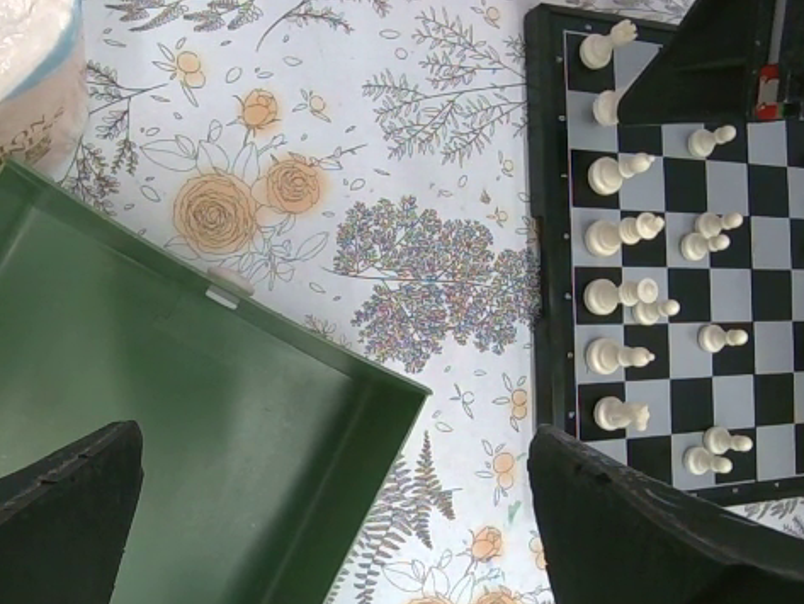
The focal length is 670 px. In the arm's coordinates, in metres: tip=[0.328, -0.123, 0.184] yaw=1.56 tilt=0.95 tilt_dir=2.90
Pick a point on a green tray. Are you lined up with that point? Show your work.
Green tray: pixel (58, 329)
Where the gripper would land, going straight down: (219, 409)
Error right in the picture ≈ -0.071 m
Error up in the picture ≈ 0.035 m
Picture right, in the arm's axes = (cos(yaw), sin(yaw)) = (cos(1.56), sin(1.56)) = (0.011, 1.000)
Picture up, in the arm's axes = (-sin(yaw), cos(yaw)) = (-1.000, 0.011)
Move = error right · picture right + error up · picture up = -0.071 · (0.011, 1.000) + 0.035 · (-1.000, 0.011) = (-0.036, -0.071) m
Target = tip + move = (0.328, -0.123) + (-0.036, -0.071) = (0.292, -0.194) m
Distance to move = √((-0.036)² + (-0.071)²) = 0.080 m
Lined up (within 0.02 m)? 0.080 ≥ 0.02, so no
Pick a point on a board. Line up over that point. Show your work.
Board: pixel (775, 388)
Where the gripper would land, going straight down: (219, 409)
Error right in the picture ≈ 0.332 m
Error up in the picture ≈ 0.015 m
Picture right, in the arm's axes = (cos(yaw), sin(yaw)) = (cos(1.56), sin(1.56)) = (0.011, 1.000)
Picture up, in the arm's axes = (-sin(yaw), cos(yaw)) = (-1.000, 0.011)
Move = error right · picture right + error up · picture up = 0.332 · (0.011, 1.000) + 0.015 · (-1.000, 0.011) = (-0.011, 0.332) m
Target = tip + move = (0.328, -0.123) + (-0.011, 0.332) = (0.317, 0.209) m
Distance to move = √((-0.011)² + 0.332²) = 0.332 m
Already lined up (within 0.02 m)? 0.332 ≥ 0.02, so no
